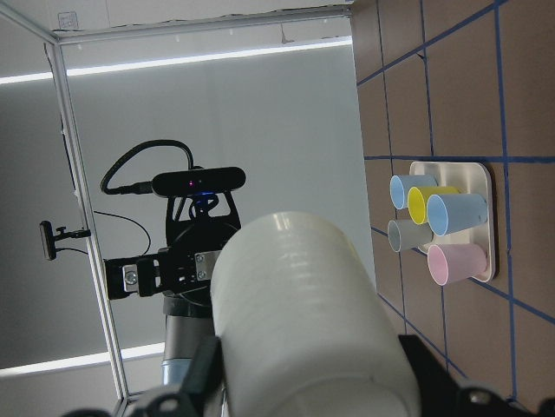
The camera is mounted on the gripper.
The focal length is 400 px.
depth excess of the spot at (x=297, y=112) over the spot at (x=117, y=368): 917 millimetres
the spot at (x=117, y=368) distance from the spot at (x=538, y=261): 1299 millimetres
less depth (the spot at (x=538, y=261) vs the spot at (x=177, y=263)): the spot at (x=177, y=263)
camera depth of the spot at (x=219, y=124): 2265 millimetres
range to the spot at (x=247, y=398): 122 millimetres
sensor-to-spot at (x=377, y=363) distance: 120 millimetres
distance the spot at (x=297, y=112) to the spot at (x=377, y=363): 2249 millimetres
